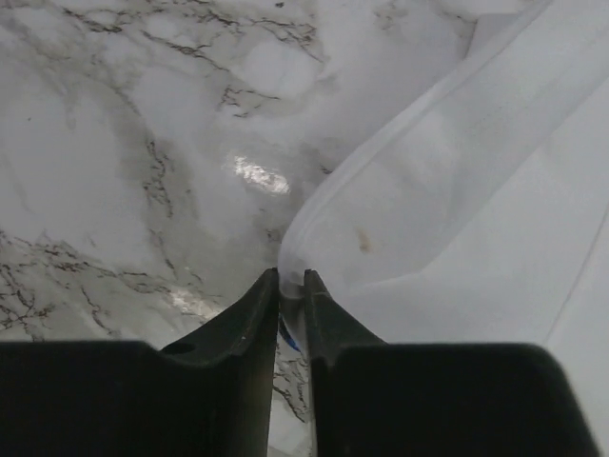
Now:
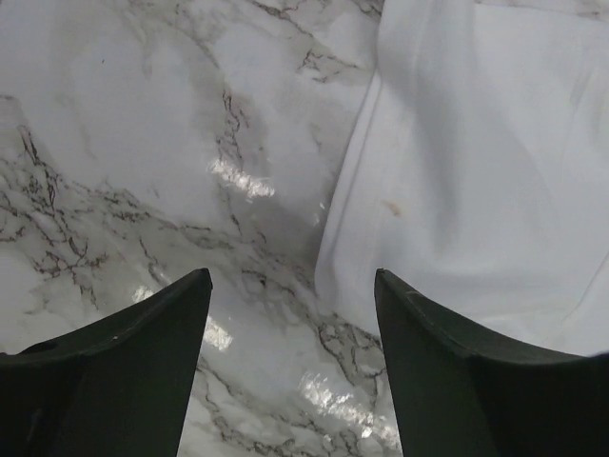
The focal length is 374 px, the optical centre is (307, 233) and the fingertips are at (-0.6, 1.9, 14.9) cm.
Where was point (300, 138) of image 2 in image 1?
[226, 177]
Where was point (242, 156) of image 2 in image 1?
[170, 200]
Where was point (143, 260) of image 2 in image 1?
[87, 308]
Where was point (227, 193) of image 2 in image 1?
[160, 238]
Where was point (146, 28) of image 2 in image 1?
[66, 82]
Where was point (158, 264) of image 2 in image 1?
[101, 310]
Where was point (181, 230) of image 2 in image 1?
[119, 277]
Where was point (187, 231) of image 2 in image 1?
[125, 278]
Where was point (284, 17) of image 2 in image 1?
[199, 55]
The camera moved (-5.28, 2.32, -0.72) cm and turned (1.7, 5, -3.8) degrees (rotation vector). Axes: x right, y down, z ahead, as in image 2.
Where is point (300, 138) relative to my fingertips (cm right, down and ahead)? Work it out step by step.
Same point in image 1: (226, 177)
Lens distortion: small
Without the rotation = (226, 177) rotated by (-1.7, -5, 3.8) degrees = (195, 181)
Shift in x = 195 − 300 = -105 px
Pixels from centre = 195 − 307 = -112 px
Depth = (focal length × move right − pixels from centre × move ahead) ÷ shift = (374 × (-5.28) − (-112) × (-0.72)) ÷ (-105) = (-1974.72 − 80.64) ÷ (-105) = -2055.36 ÷ (-105) = 19.6 cm
Right of the camera = (x − centre x) × depth ÷ focal length = (300 − 307) × 19.6 ÷ 374 = -0.4 cm
Down from the camera = (y − centre y) × depth ÷ focal length = (138 − 233) × 19.6 ÷ 374 = -5.0 cm
From the fingertips = (right, down, depth) − fingertips = (-0.4, -5.0, 19.6) − (-0.6, 1.9, 14.9) = (0.2, -6.9, 4.7) cm
Between the fingers? no
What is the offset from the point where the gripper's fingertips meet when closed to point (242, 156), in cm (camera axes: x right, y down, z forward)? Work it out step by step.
Same point in image 1: (170, 200)
Lens distortion: small
Without the rotation = (170, 200) rotated by (-1.7, -5, 3.8) degrees = (134, 200)
Shift in x = 134 − 242 = -108 px
Pixels from centre = 134 − 307 = -173 px
Depth = (focal length × move right − pixels from centre × move ahead) ÷ shift = (374 × (-5.28) − (-173) × (-0.72)) ÷ (-108) = (-1974.72 − 124.56) ÷ (-108) = -2099.28 ÷ (-108) = 19.4 cm
Right of the camera = (x − centre x) × depth ÷ focal length = (242 − 307) × 19.4 ÷ 374 = -3.4 cm
Down from the camera = (y − centre y) × depth ÷ focal length = (156 − 233) × 19.4 ÷ 374 = -4.0 cm
From the fingertips = (right, down, depth) − fingertips = (-3.4, -4.0, 19.4) − (-0.6, 1.9, 14.9) = (-2.8, -5.9, 4.5) cm
Between the fingers? no
